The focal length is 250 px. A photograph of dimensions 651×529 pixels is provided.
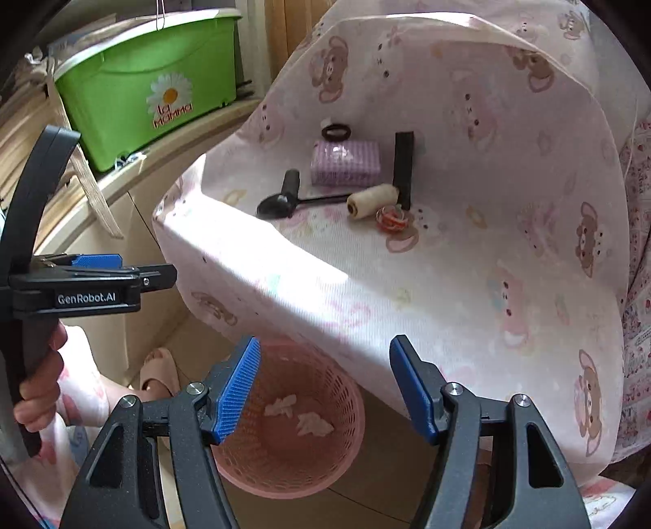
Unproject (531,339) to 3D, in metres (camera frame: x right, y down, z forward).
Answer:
(0.161, 0.051, 0.141)

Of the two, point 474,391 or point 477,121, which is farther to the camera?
point 477,121

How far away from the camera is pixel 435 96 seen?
0.641 ft

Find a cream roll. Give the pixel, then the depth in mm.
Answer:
(372, 200), 212 mm

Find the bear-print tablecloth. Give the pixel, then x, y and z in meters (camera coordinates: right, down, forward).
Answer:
[468, 265], at (0.122, -0.008, 0.189)

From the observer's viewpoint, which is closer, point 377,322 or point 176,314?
point 377,322

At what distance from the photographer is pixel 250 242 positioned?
0.685 feet

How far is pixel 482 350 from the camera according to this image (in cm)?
14.1

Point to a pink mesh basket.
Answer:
[285, 468]

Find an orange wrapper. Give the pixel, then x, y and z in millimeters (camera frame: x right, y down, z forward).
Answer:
(393, 218), at (58, -48, 206)

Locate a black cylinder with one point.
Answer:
(291, 181)

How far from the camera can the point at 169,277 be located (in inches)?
6.32

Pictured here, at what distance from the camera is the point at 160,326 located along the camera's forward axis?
21.75 inches

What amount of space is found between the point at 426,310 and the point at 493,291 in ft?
0.22

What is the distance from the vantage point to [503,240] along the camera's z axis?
208 millimetres

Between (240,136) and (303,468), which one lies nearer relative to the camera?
(240,136)

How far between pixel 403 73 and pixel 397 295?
23.2cm

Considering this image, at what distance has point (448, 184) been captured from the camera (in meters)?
0.24

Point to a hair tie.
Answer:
[336,131]

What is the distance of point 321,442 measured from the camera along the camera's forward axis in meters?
0.44

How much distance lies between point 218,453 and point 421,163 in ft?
1.54

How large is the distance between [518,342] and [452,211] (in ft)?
0.49

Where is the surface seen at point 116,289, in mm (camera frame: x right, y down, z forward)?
(-112, 8, 99)
